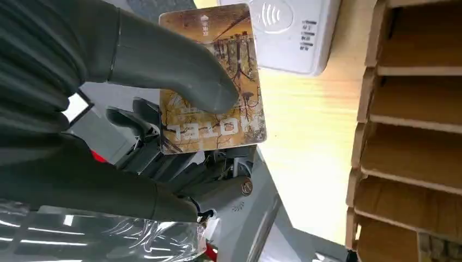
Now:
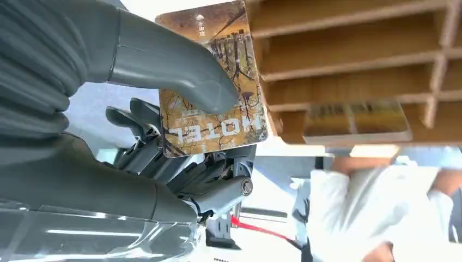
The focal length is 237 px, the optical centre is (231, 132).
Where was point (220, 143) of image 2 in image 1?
moved
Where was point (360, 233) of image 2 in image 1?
out of view
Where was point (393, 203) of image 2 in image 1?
out of view
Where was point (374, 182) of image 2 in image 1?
out of view
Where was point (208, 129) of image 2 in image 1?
moved
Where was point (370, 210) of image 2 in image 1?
out of view
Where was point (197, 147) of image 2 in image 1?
moved
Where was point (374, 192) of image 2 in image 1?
out of view
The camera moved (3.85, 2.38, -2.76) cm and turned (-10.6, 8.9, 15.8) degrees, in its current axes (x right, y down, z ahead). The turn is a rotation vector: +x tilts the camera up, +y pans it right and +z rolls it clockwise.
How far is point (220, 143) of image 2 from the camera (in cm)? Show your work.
Same point in image 1: it moved, so can't triangulate
Depth by eye ≈ 12.0 cm
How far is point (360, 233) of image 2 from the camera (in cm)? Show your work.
Same point in image 1: out of view, so can't triangulate
Depth by eye ≈ 66.3 cm
